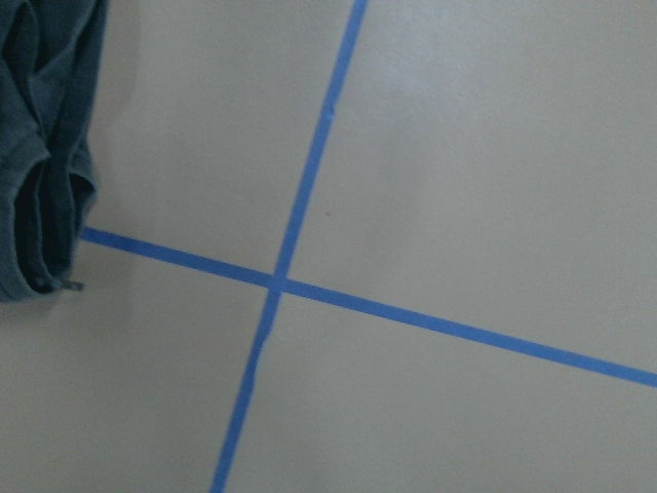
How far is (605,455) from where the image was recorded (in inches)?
13.78

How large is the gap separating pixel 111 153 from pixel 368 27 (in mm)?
204

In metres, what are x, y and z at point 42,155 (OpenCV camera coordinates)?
(-0.169, -0.053, 0.279)

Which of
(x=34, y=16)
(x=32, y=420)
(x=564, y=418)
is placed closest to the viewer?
(x=34, y=16)

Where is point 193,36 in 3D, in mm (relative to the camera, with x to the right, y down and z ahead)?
(-97, -148, 336)

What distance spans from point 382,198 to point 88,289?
0.702ft

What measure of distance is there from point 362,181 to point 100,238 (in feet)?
0.615

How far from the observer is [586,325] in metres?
0.351

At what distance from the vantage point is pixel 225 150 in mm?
335

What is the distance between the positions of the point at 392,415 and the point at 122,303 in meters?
0.205

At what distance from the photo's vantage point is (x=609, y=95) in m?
0.357

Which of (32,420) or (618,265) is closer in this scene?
(32,420)

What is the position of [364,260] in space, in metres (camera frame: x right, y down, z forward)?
(0.025, 0.011, 0.340)

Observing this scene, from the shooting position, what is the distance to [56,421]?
32.3cm

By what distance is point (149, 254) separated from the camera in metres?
0.330

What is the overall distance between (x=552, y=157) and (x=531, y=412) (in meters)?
0.188

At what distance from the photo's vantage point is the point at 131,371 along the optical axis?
0.327 m

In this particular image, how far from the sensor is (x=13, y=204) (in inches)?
10.86

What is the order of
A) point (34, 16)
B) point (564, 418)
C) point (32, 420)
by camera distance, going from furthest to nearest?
1. point (564, 418)
2. point (32, 420)
3. point (34, 16)

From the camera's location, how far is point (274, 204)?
13.27 inches

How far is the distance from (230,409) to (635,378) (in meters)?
0.299

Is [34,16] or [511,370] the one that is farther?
[511,370]
